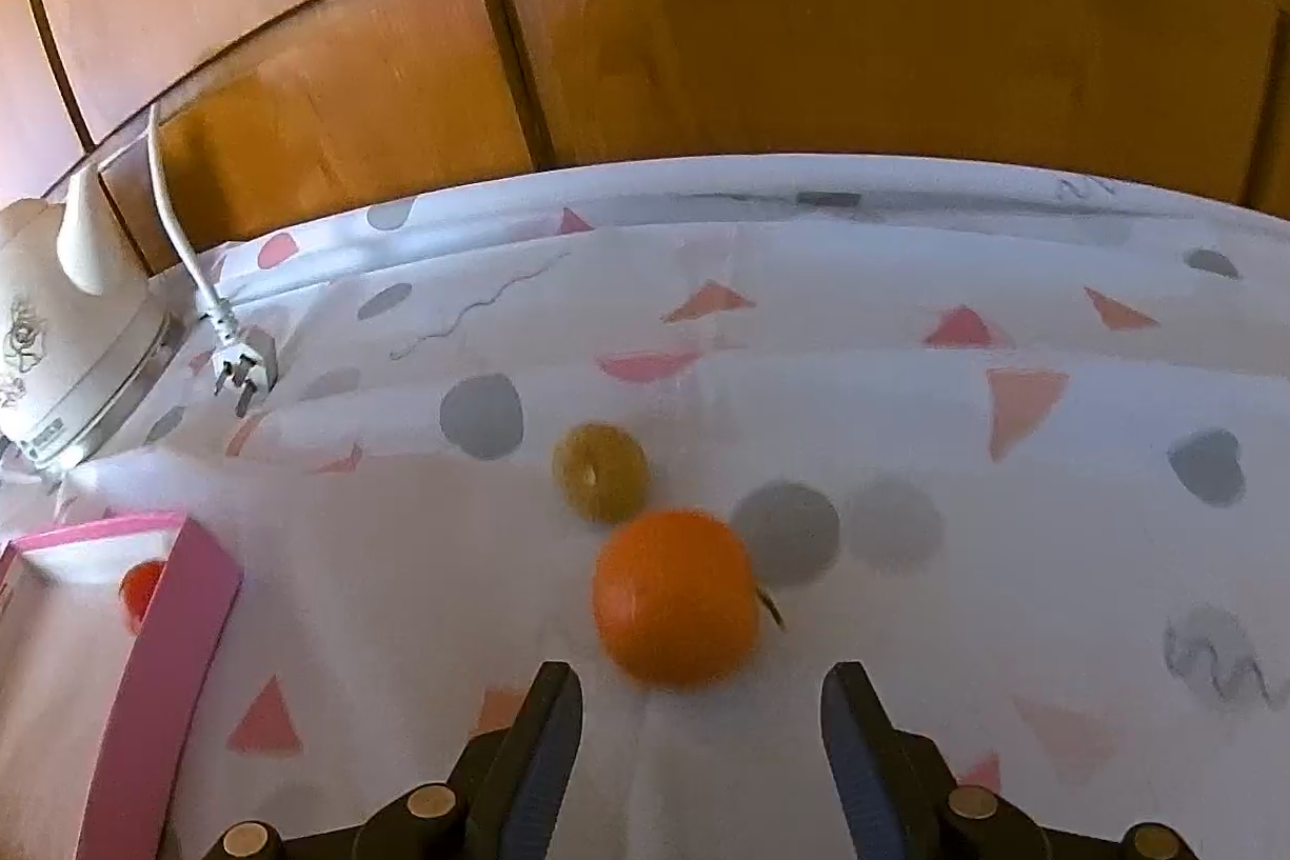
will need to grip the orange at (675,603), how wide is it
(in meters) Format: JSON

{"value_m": 0.035}

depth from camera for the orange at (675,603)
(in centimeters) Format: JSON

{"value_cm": 13.1}

